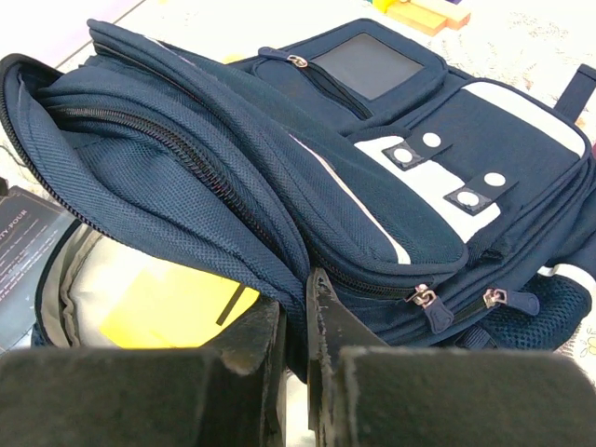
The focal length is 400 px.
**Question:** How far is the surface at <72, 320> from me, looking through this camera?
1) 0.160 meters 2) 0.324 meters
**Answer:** 2) 0.324 meters

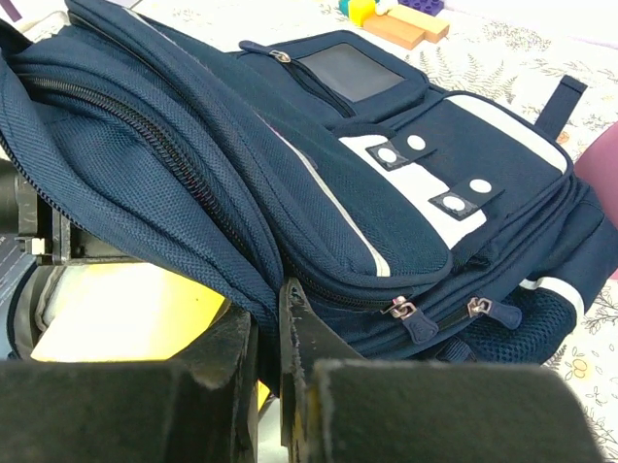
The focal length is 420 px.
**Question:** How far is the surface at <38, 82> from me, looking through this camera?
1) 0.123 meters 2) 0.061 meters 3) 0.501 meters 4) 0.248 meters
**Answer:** 1) 0.123 meters

